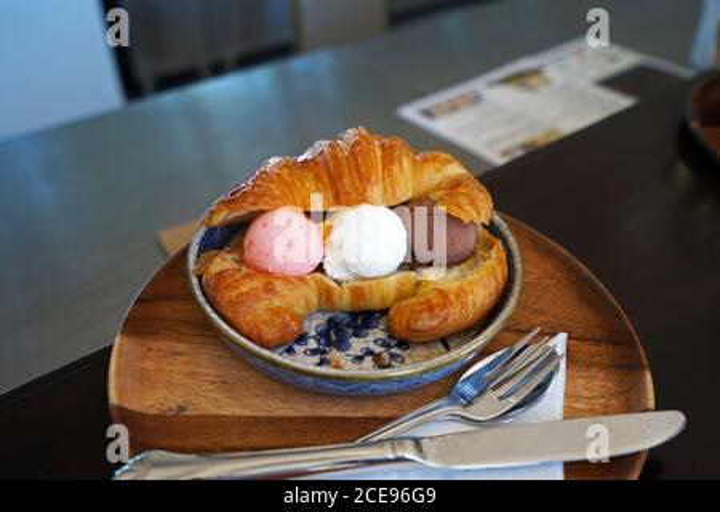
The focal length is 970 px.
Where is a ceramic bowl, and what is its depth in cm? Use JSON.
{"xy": [357, 336], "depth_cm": 43.2}
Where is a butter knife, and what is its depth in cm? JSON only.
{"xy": [432, 450], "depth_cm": 37.8}
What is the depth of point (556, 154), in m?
0.603
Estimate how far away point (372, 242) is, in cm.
42.4
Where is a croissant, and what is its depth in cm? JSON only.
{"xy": [356, 186], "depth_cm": 44.2}
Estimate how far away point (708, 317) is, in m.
0.467
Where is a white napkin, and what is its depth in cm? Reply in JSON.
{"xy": [455, 426], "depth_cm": 39.8}
